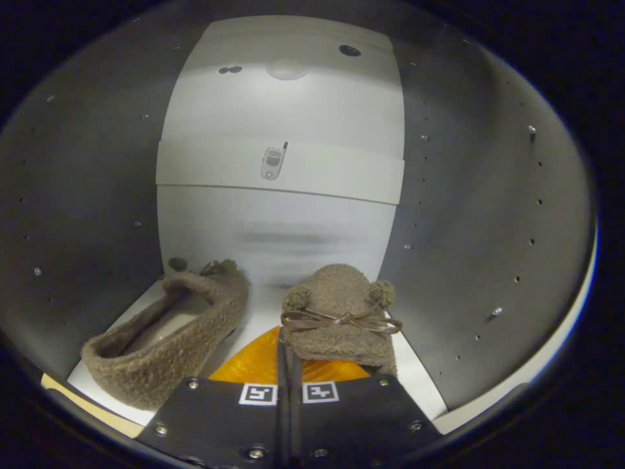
In this image, is the white shelf at (278,170) over 50cm away from the camera?
A) Yes
B) No
Answer:
B
Give me the range from the camera to the fuzzy brown slipper at (174,339).
A) 20.5cm
B) 9.4cm
C) 96.9cm
D) 44.6cm
Answer:
B
Please compare the white back wall at (272,228) and the white bottom board at (259,319) and say which is nearer to the camera.
A) the white bottom board
B) the white back wall
Answer:
A
Please verify whether the lens is less than 10cm from pixel (237,295).
A) Yes
B) No
Answer:
B
How far is the white bottom board at (259,319) from the fuzzy brown slipper at (174,339)?
A) 7.8cm
B) 4.7cm
C) 12.8cm
D) 21.1cm
Answer:
C
quick check: pixel (113,224) or pixel (389,381) closer to cam?
A) pixel (389,381)
B) pixel (113,224)
Answer:
A
Camera distance of pixel (465,291)?
A) 6.4cm
B) 14.1cm
Answer:
B
between pixel (273,99) and pixel (459,201) which is further from camera
A) pixel (273,99)
B) pixel (459,201)
Answer:
A
